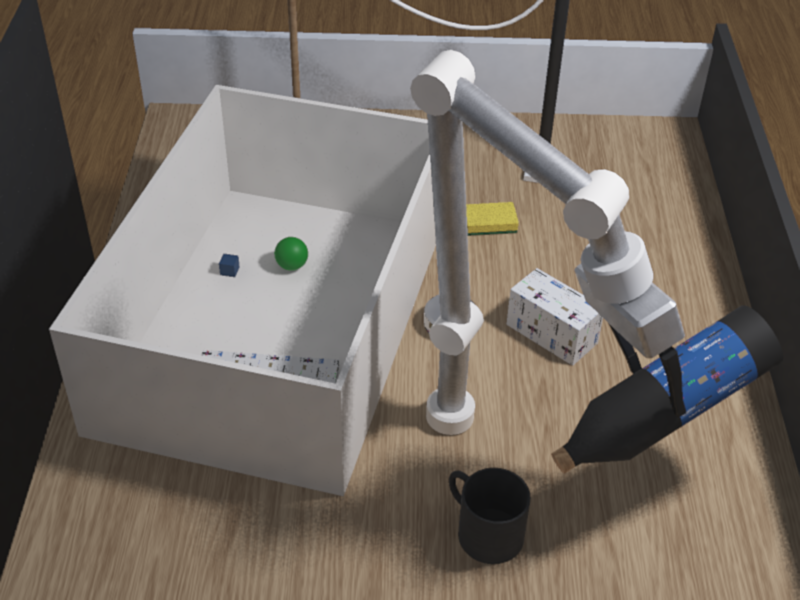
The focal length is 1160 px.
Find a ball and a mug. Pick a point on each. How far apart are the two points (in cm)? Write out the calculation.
Ball: at (291, 253), depth ≈ 189.2 cm
Mug: at (491, 504), depth ≈ 158.1 cm
Difference in the image plane ≈ 46.7 cm
Depth difference = 189.2 - 158.1 = 31.1 cm
Total distance = √(difference in the image plane² + depth difference²) = √(46.7² + 31.1²) = 56.1 cm
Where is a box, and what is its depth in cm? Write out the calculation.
Location: (553, 316)
Edge pixels: (511, 288), (597, 342)
Size in pixels = √((597 - 511)² + (342 - 288)²) = 102 px
True size ≈ 16.0 cm
Distance from the camera = focal length · true size / size in pixels = 1160 · 16.0 / 102 = 182.0 cm
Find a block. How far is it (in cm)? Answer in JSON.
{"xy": [229, 265], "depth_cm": 190.0}
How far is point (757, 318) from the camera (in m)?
1.45
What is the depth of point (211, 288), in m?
1.90
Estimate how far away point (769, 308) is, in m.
1.80
